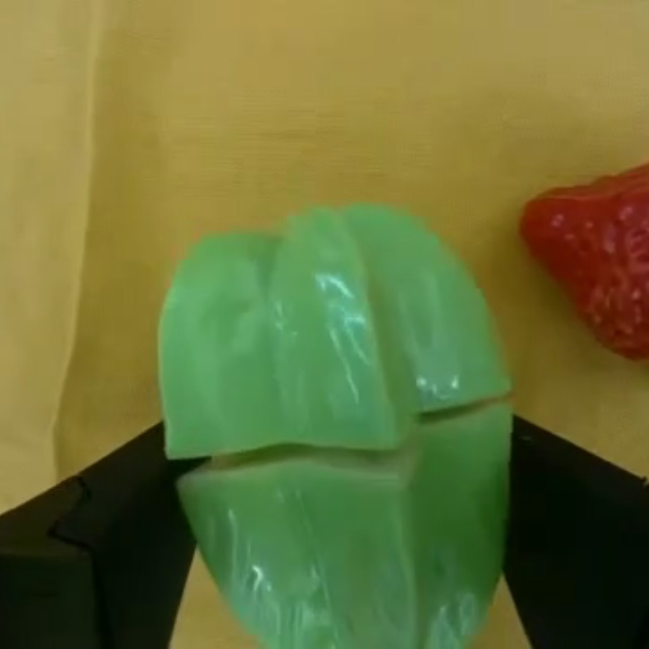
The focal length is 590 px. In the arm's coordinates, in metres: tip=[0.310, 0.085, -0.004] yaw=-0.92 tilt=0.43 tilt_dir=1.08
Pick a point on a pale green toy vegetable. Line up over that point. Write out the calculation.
Pale green toy vegetable: at (330, 415)
Going straight down, the gripper lands at: (346, 432)
Error right in the picture ≈ 0.001 m
Error up in the picture ≈ 0.007 m
Picture right, in the arm's axes = (cos(yaw), sin(yaw)) = (cos(-0.92), sin(-0.92)) = (0.606, -0.796)
Picture up, in the arm's axes = (-sin(yaw), cos(yaw)) = (0.796, 0.606)
Move = error right × picture right + error up × picture up = 0.001 × (0.606, -0.796) + 0.007 × (0.796, 0.606) = (0.006, 0.003) m
Target = tip + move = (0.310, 0.085) + (0.006, 0.003) = (0.316, 0.088) m
Length of the move = √(0.006² + 0.003²) = 0.007 m
Lined up before moving (within 0.02 m)? 0.007 < 0.02, so yes
